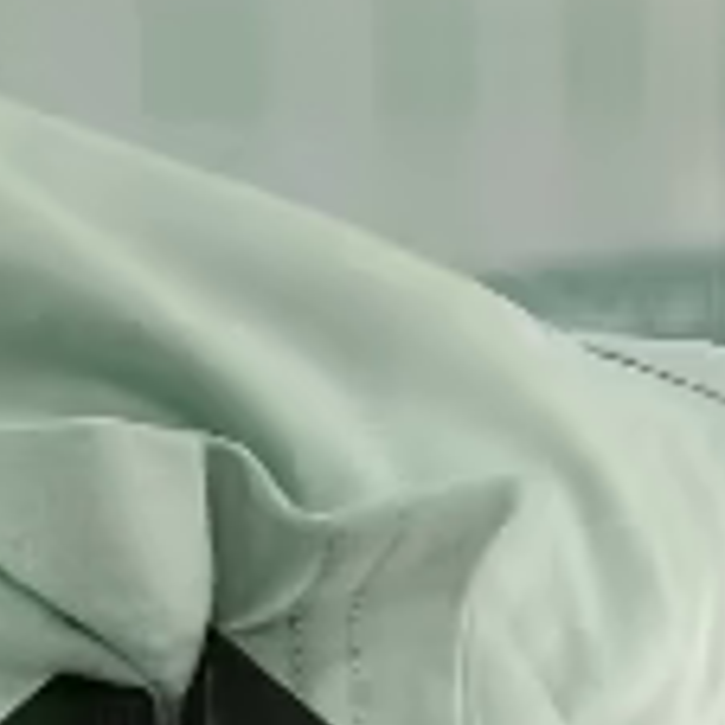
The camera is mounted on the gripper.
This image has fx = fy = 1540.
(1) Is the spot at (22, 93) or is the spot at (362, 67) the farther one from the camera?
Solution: The spot at (362, 67)
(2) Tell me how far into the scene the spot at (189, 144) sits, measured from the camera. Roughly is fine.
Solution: 15 inches
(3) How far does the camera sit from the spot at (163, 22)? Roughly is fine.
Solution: 14 inches
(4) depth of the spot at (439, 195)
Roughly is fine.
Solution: 17 inches
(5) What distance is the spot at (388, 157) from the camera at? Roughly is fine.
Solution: 16 inches
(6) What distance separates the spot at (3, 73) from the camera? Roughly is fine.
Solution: 13 inches
